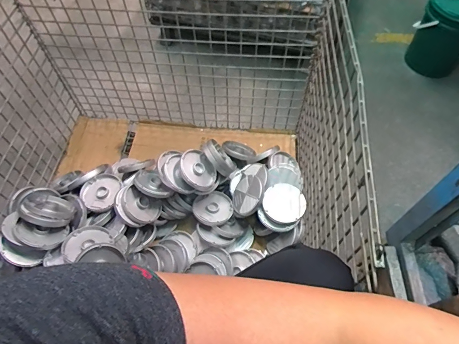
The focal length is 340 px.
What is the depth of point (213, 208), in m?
1.164
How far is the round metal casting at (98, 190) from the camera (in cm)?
112.5
